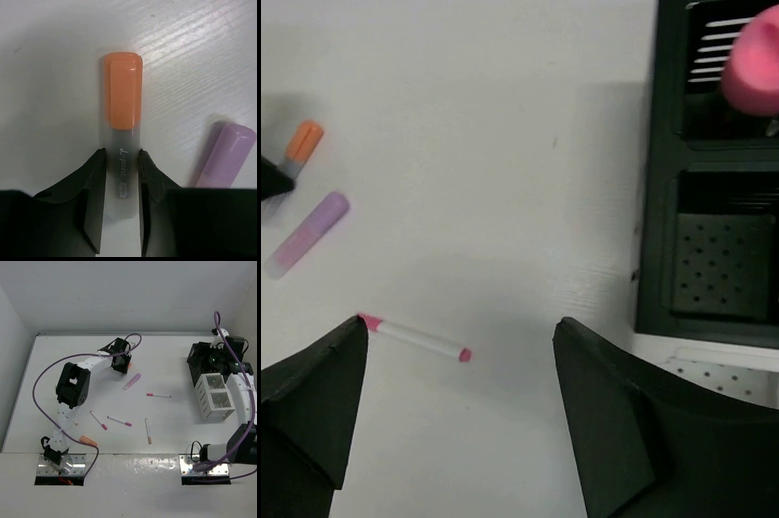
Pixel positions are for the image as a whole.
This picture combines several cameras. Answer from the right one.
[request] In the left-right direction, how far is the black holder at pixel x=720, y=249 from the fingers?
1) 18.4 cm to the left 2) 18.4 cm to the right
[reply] 2) 18.4 cm to the right
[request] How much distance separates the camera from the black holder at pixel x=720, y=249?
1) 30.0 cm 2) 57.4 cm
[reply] 1) 30.0 cm
